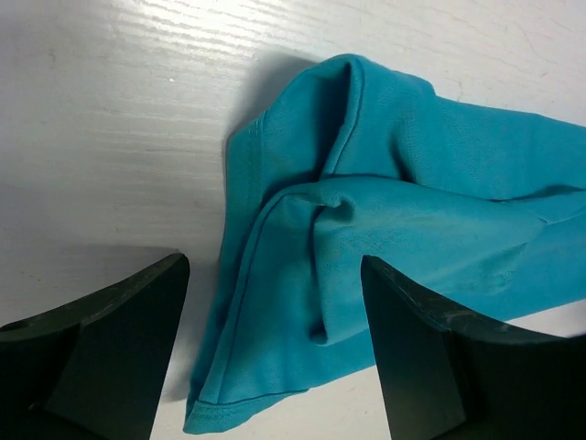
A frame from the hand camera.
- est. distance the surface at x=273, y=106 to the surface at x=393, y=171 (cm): 6.6
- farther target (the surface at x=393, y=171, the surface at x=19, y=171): surface at x=393, y=171
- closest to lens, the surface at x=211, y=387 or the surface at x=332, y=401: surface at x=211, y=387
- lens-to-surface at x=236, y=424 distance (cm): 18.2
